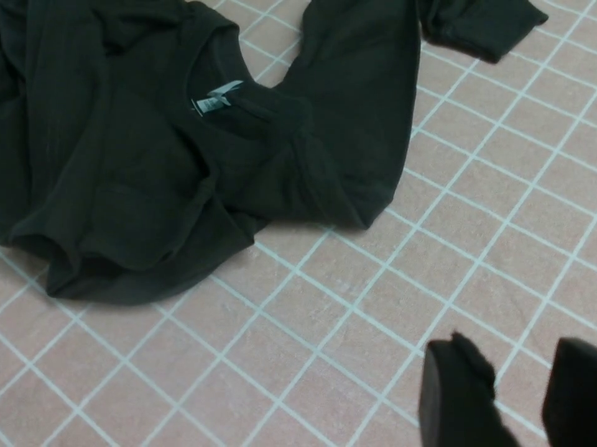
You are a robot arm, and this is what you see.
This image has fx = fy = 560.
### What's the z-distance of the surface at (196, 316) from the camera in cm? Answer in JSON.
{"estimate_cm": 38.2}

### What's the z-distance of the surface at (422, 336) from the camera in cm? Answer in JSON.
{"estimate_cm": 36.2}

### What's the z-distance of the surface at (209, 19) from the camera in cm? Answer in JSON.
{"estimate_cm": 51.8}

### What's the z-distance of the surface at (71, 91) from the camera in cm? Answer in JSON.
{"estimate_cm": 43.7}

### What's the z-distance of the surface at (187, 309) from the camera in cm? Answer in JSON.
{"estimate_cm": 38.5}

### What's the z-distance of the surface at (215, 51) from the camera in cm? Answer in JSON.
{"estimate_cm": 51.3}

